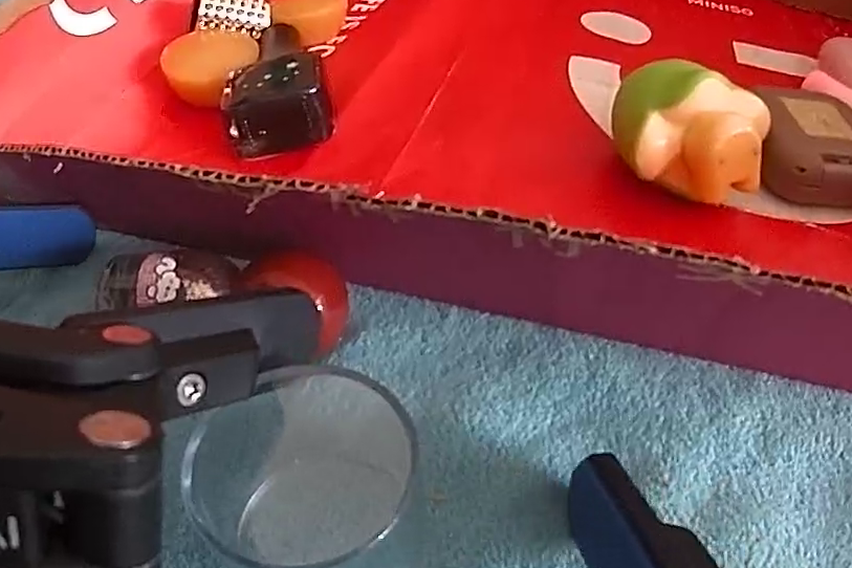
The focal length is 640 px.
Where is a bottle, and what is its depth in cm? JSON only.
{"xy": [275, 106], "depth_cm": 18.9}
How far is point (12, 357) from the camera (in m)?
0.07
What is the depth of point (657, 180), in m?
0.16
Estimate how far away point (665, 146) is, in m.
0.15
